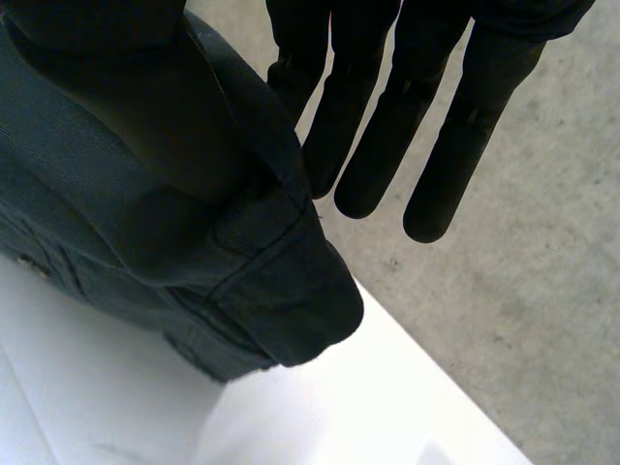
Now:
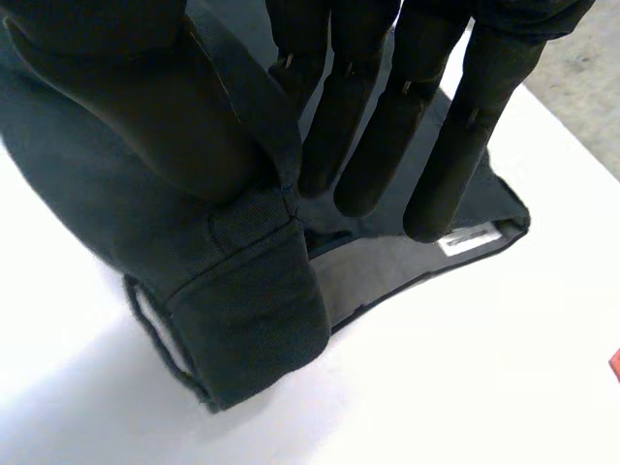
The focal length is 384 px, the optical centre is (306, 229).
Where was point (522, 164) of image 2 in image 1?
[339, 366]
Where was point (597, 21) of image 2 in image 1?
[397, 236]
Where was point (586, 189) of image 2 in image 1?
[402, 381]
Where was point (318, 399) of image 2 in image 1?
out of view
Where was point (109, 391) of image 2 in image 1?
out of view
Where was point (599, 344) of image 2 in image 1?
out of view
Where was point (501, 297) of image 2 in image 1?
out of view
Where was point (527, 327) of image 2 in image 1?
out of view
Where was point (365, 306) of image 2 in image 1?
out of view
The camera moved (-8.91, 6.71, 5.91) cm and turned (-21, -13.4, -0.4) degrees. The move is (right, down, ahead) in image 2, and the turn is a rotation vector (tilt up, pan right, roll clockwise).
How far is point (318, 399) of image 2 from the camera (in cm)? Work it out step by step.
Same point in image 1: out of view, so can't triangulate
Estimated depth ≈ 20.2 cm
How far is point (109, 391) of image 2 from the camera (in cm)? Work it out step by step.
Same point in image 1: out of view, so can't triangulate
Estimated depth ≈ 16.3 cm
